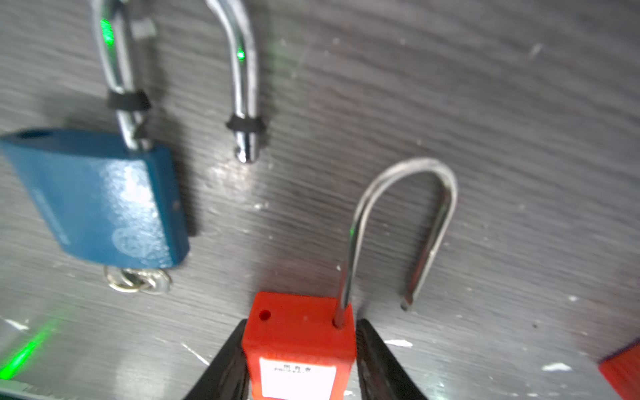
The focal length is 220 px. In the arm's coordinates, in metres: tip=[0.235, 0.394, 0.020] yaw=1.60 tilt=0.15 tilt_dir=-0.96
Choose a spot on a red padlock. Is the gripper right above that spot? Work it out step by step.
Red padlock: at (298, 339)
Spot straight below the gripper: (304, 330)
Error right in the picture ≈ 0.000 m
Error up in the picture ≈ 0.017 m (measured in the arm's xy plane; from this camera angle, the point appears below the landing spot)
Picture right, in the arm's axes = (cos(yaw), sin(yaw)) = (cos(1.60), sin(1.60)) = (-0.029, 1.000)
Picture up, in the arm's axes = (-sin(yaw), cos(yaw)) = (-1.000, -0.029)
Move = error right · picture right + error up · picture up = 0.000 · (-0.029, 1.000) + 0.017 · (-1.000, -0.029) = (-0.017, 0.000) m
New position = tip + move = (0.235, 0.394) + (-0.017, 0.000) = (0.218, 0.394) m
Distance to move = √((-0.017)² + 0.000²) = 0.017 m
Lined up (within 0.02 m)? 0.017 < 0.02, so yes
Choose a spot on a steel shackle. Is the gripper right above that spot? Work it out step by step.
Steel shackle: at (414, 165)
Spot straight below the gripper: (304, 330)
Error right in the picture ≈ 0.029 m
Error up in the picture ≈ 0.069 m
Picture right, in the arm's axes = (cos(yaw), sin(yaw)) = (cos(1.60), sin(1.60)) = (-0.029, 1.000)
Picture up, in the arm's axes = (-sin(yaw), cos(yaw)) = (-1.000, -0.029)
Move = error right · picture right + error up · picture up = 0.029 · (-0.029, 1.000) + 0.069 · (-1.000, -0.029) = (-0.070, 0.027) m
New position = tip + move = (0.235, 0.394) + (-0.070, 0.027) = (0.165, 0.421) m
Distance to move = √((-0.070)² + 0.027²) = 0.075 m
Lined up (within 0.02 m)? 0.075 ≥ 0.02, so no
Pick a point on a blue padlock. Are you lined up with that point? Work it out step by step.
Blue padlock: at (101, 185)
Spot straight below the gripper: (304, 330)
Error right in the picture ≈ -0.048 m
Error up in the picture ≈ 0.067 m
Picture right, in the arm's axes = (cos(yaw), sin(yaw)) = (cos(1.60), sin(1.60)) = (-0.029, 1.000)
Picture up, in the arm's axes = (-sin(yaw), cos(yaw)) = (-1.000, -0.029)
Move = error right · picture right + error up · picture up = -0.048 · (-0.029, 1.000) + 0.067 · (-1.000, -0.029) = (-0.066, -0.050) m
New position = tip + move = (0.235, 0.394) + (-0.066, -0.050) = (0.169, 0.344) m
Distance to move = √((-0.066)² + (-0.050)²) = 0.083 m
Lined up (within 0.02 m)? 0.083 ≥ 0.02, so no
